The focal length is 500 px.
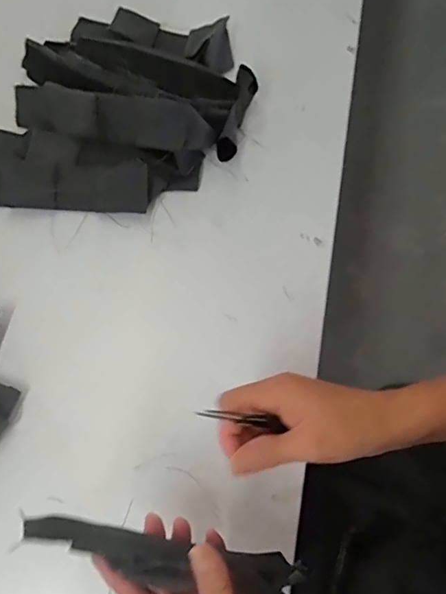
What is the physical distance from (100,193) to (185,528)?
1.111 feet

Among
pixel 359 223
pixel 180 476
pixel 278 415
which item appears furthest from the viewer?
pixel 359 223

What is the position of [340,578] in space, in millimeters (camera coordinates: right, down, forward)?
(93, 223, 386)

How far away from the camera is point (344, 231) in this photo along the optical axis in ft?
4.619

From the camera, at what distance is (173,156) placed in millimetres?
521

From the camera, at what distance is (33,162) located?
51.7 centimetres

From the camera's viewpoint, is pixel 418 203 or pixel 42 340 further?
pixel 418 203

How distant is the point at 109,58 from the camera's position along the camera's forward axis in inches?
21.06

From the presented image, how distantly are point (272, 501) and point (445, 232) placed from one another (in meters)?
1.221

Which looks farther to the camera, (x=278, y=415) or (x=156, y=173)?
(x=156, y=173)

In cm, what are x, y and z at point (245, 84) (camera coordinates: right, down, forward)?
(2.4, -22.7, 54.5)

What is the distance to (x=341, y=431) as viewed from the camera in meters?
0.305

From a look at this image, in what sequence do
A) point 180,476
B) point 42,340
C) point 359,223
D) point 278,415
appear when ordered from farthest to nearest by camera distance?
point 359,223
point 42,340
point 180,476
point 278,415

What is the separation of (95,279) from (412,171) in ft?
3.897

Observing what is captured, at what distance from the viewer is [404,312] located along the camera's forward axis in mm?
1372

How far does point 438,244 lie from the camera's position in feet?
4.681

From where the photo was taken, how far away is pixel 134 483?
0.416 meters

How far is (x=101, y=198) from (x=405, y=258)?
1.111 metres

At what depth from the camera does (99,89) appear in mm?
523

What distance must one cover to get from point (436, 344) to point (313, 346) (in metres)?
0.916

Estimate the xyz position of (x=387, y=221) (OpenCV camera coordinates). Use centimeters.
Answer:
(45.9, -20.9, 141.8)

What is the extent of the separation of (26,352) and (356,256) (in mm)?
1102
